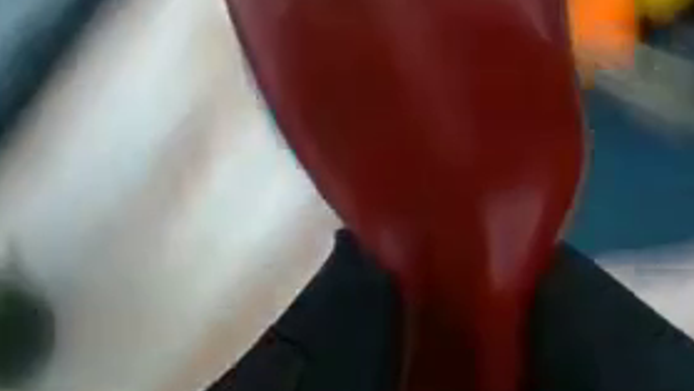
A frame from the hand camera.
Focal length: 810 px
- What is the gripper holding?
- It seems to be holding a smooth, shiny dark red object that narrows toward the gripper.
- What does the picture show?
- A blurry close-up of a glossy dark red object between black gripper fingers, with a pale area, a blue area and some orange and yellow behind it.
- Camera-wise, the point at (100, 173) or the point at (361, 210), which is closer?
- the point at (361, 210)
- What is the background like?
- Blurry whitish and blue areas
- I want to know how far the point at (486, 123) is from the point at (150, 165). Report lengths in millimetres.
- 379mm
